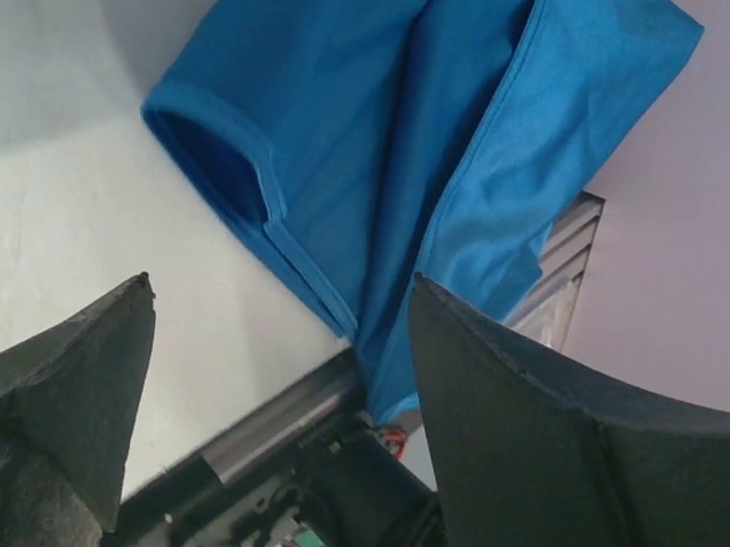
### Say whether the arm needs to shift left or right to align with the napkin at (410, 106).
right

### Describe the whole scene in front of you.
A piece of blue fabric with stitched hems lies folded over the edge of a pale, smooth surface, with part of it hanging past the edge. Two dark gripper fingers reach in from the lower left and lower right. Beyond the edge there are dark areas, a grey ridged object on the right and a plain pale pinkish surface.

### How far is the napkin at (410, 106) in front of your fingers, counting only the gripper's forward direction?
roughly 4.9 inches

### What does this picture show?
It shows a blue cloth draped over the edge of a whitish surface, seen between two dark gripper fingers.

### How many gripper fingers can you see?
Two.

